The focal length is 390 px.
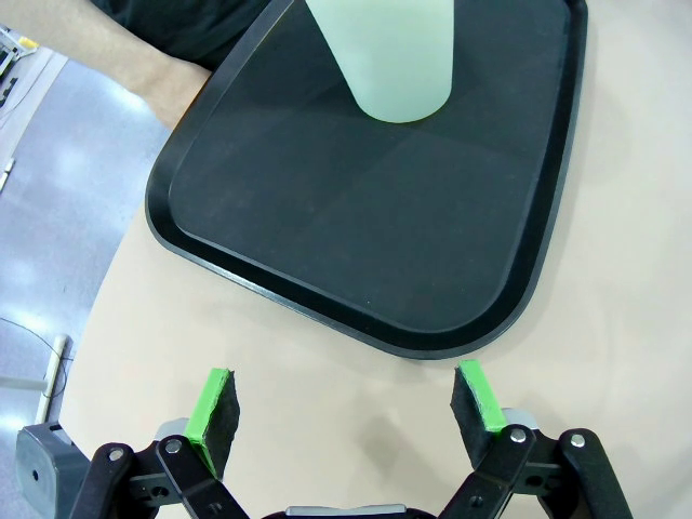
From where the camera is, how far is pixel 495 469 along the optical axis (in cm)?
7.8

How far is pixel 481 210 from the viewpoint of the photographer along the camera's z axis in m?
0.203

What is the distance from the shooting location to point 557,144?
0.199 m

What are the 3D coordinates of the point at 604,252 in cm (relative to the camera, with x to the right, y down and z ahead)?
(14.2, -0.7, 18.2)

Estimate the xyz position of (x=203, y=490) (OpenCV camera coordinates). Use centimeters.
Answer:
(-3.2, 5.0, 7.3)

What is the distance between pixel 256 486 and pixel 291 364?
0.243ft

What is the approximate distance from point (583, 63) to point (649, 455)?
0.804 ft

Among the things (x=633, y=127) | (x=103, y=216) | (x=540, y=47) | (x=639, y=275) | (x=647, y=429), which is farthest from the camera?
(x=103, y=216)

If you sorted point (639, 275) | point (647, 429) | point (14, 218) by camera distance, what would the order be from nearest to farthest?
1. point (647, 429)
2. point (639, 275)
3. point (14, 218)

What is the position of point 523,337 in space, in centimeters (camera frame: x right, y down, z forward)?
(9.0, 3.6, 18.2)

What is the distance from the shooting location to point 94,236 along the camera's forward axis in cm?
145.0

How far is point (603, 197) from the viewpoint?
0.623ft

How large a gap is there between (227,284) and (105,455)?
156 millimetres

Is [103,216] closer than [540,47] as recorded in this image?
No

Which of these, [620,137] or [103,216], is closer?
[620,137]

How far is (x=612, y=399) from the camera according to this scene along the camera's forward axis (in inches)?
6.30

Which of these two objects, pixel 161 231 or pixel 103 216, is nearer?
pixel 161 231

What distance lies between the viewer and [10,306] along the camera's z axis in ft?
5.003

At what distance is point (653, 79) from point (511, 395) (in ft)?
0.821

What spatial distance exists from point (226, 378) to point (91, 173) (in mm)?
1942

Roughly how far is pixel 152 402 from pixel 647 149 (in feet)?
1.177

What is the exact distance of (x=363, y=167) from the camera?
8.97 inches

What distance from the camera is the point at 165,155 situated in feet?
0.860
